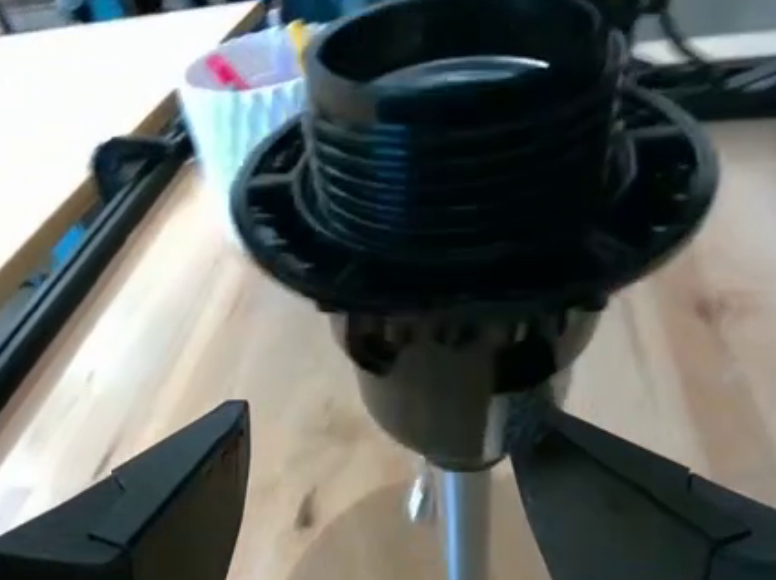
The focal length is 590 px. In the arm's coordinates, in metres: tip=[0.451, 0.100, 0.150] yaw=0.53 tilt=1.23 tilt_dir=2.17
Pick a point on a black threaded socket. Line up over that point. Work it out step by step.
Black threaded socket: at (479, 139)
Where the gripper would land: (388, 426)
Error right in the image ~ 0.017 m
Error up in the image ~ -0.007 m, after correcting for the viewing angle (in raw pixels, the point is above the landing spot)
Image right, in the arm's axes = (cos(yaw), sin(yaw)) = (cos(0.53), sin(0.53)) = (0.863, 0.506)
Image up, in the arm's axes = (-sin(yaw), cos(yaw)) = (-0.506, 0.863)
Move = error right * image right + error up * image up = 0.017 * (0.863, 0.506) + (-0.007) * (-0.506, 0.863) = (0.018, 0.003) m
Target = tip + move = (0.451, 0.100) + (0.018, 0.003) = (0.469, 0.103) m
Distance to move = sqrt(0.018**2 + 0.003**2) = 0.018 m
Already lined up (within 0.02 m)? 0.018 < 0.02, so yes
